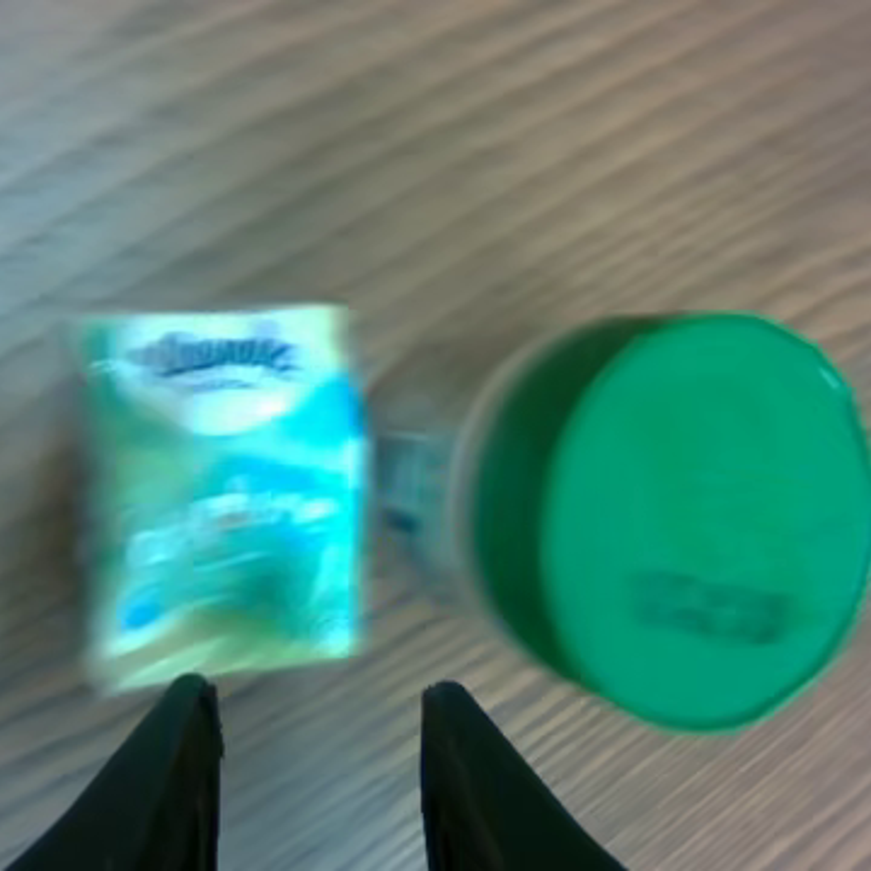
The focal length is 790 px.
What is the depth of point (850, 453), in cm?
12.8
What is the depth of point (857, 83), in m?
0.238
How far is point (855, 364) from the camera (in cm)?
24.2
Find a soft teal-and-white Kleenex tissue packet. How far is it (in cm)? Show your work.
Pixel: (221, 388)
Endpoints: (218, 313), (231, 669)
Size in the image = √((231 - 218)² + (669 - 313)²) = 356 px
Real size ≈ 6.8 cm
Depth = focal length · real size / size in the image = 790 · 6.8 / 356 = 15.1 cm
